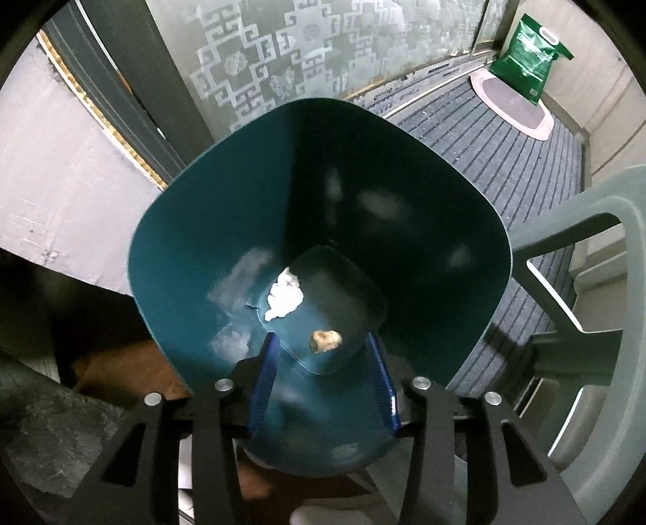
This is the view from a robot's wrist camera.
Where in the image can you see a teal trash bin? <444, 250>
Work out how far pixel <346, 305> is from the camera's viewpoint. Reply in plain English. Depth: 39.3 cm.
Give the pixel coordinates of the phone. I don't see a phone.
Is the separation between pixel <219, 129> and the camera under 52 cm? Answer yes or no. Yes.
